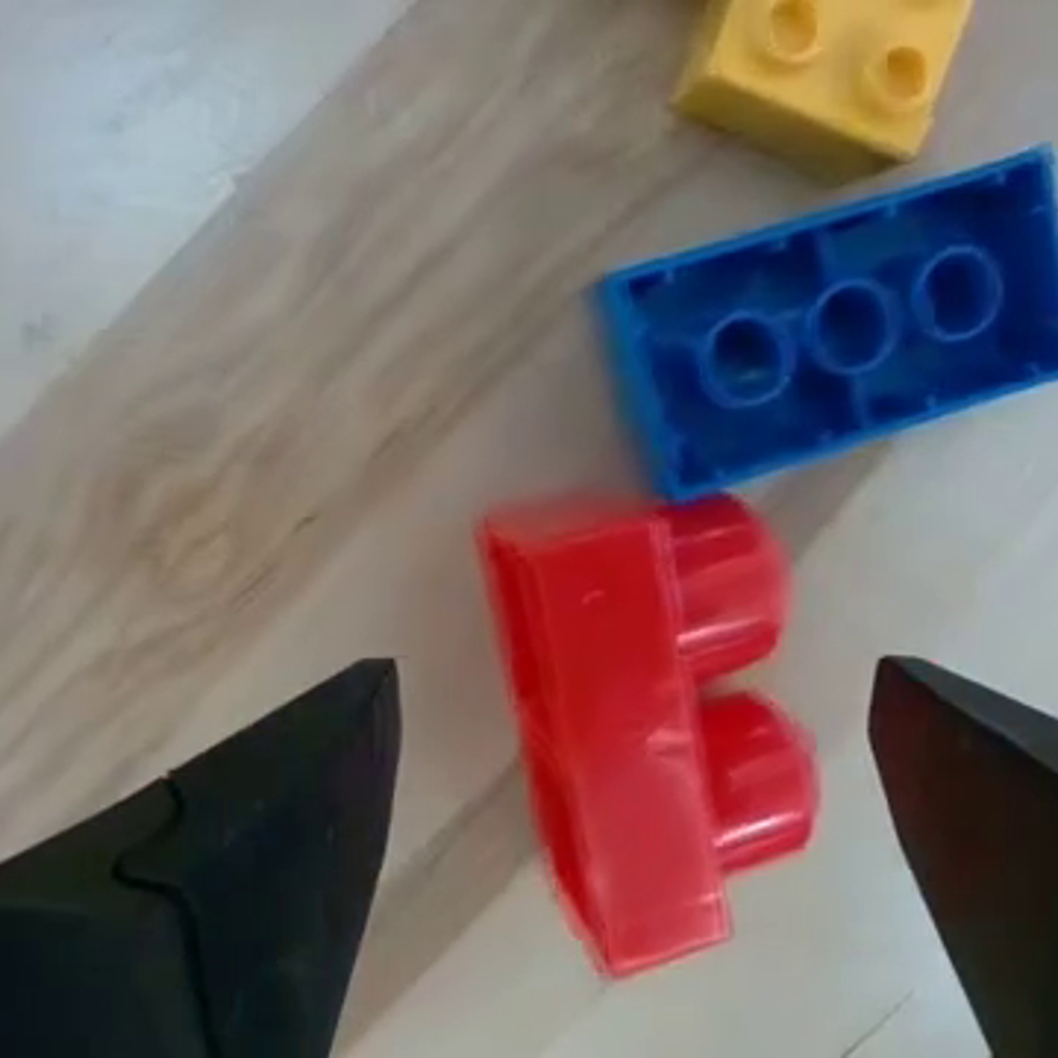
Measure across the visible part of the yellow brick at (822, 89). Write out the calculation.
Physical span ≈ 3.5 cm
Endpoints: (677, 89), (941, 89)
Span in the image = 941 - 677 = 264 px
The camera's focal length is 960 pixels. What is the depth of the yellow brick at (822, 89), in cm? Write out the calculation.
Distance from the camera = focal length × physical span / span in the image = 960 × 3.5 / 264 = 12.7 cm
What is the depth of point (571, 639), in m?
0.122
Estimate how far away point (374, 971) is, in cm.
16.1
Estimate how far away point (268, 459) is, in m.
0.144
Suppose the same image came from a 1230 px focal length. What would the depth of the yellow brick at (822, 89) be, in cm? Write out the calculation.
Distance from the camera = focal length × physical span / span in the image = 1230 × 3.5 / 264 = 16.3 cm
